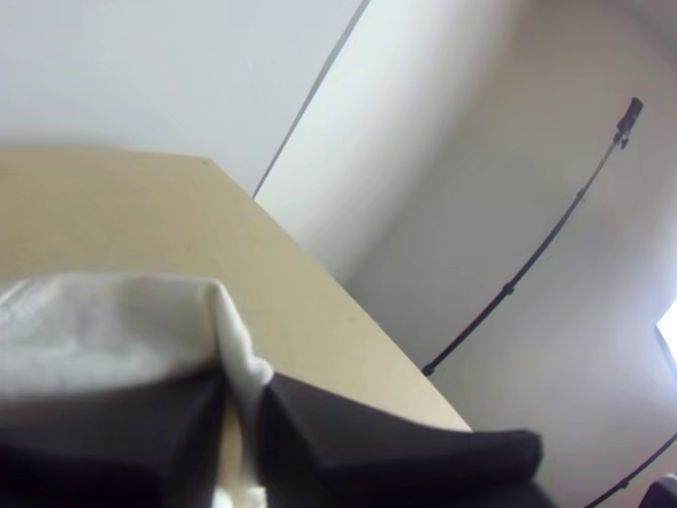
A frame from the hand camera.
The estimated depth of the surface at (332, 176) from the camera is 1.09 m.
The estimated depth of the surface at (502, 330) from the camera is 1.53 m.
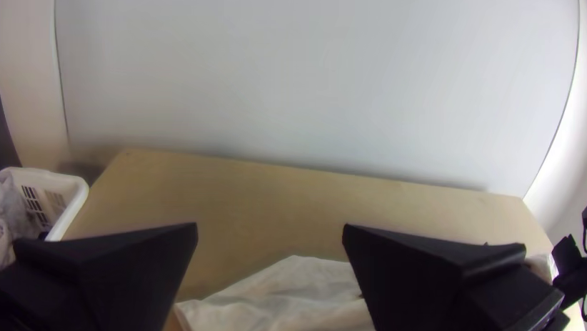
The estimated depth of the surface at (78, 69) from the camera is 0.45 m.
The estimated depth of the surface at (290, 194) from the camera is 0.43 m.
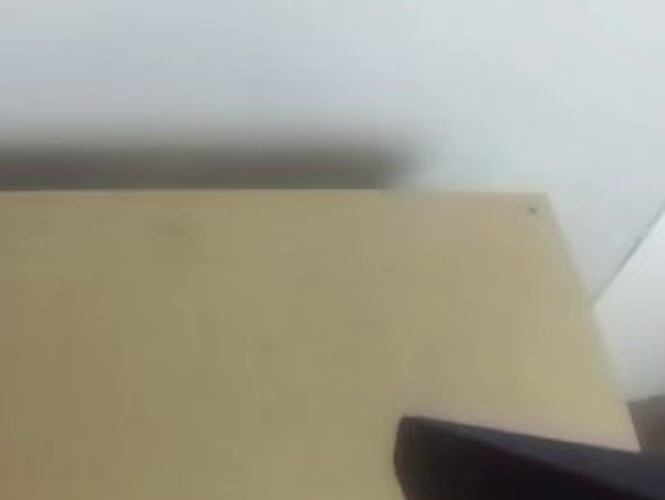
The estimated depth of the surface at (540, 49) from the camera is 0.64 m.
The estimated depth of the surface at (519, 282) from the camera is 0.54 m.
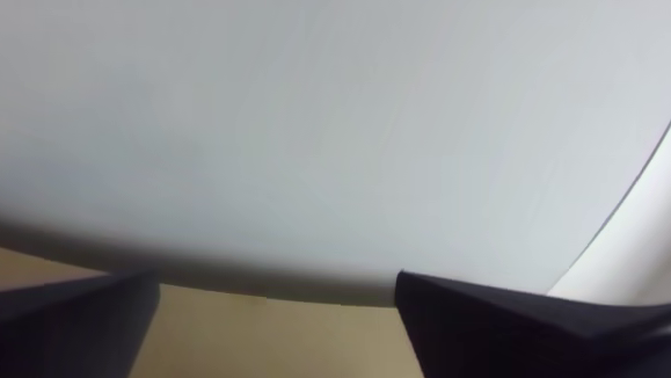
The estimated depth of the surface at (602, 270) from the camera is 1.11 m.
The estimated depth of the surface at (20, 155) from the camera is 0.43 m.
